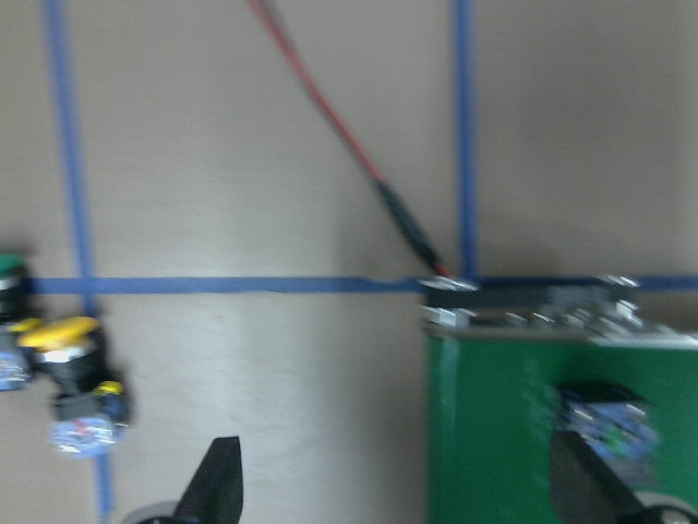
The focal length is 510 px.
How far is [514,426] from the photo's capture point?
9.96 inches

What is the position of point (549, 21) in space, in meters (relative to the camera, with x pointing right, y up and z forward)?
(0.118, 0.146, 0.303)

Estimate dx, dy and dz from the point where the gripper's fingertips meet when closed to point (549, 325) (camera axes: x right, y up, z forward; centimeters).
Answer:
(8.6, 2.7, 9.2)

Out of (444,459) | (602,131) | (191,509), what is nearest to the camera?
(191,509)

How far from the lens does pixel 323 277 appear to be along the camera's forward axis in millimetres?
317

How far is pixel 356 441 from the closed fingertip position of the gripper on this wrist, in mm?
178

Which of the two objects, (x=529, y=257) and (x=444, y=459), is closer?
(x=444, y=459)

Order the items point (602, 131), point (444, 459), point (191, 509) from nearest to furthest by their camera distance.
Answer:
1. point (191, 509)
2. point (444, 459)
3. point (602, 131)

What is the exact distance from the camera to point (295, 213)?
1.027 ft

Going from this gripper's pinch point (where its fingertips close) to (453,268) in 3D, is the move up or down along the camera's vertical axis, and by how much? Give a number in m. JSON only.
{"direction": "up", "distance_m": 0.055}

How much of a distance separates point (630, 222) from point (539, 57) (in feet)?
0.383

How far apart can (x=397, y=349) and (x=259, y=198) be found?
0.423 ft

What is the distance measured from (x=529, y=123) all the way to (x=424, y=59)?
0.075 metres

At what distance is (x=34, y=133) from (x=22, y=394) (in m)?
0.166

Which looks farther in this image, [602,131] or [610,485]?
[602,131]

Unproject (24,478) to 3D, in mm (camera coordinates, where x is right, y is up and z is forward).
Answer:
(-216, -142, 332)

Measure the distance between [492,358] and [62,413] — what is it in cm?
24.7

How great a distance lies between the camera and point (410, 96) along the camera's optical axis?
0.306 meters

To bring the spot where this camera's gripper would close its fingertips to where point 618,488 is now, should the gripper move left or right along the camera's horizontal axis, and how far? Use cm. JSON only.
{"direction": "right", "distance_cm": 4.7}

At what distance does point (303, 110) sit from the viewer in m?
0.307

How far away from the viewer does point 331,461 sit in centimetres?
33.0

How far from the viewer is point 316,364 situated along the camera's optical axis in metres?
0.323

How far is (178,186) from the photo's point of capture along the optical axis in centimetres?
31.1

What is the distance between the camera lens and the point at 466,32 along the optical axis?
0.303 meters

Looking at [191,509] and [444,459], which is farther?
[444,459]

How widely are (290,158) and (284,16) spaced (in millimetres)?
83

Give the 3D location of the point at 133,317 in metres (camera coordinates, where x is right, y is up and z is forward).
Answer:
(-0.138, -0.034, 0.320)
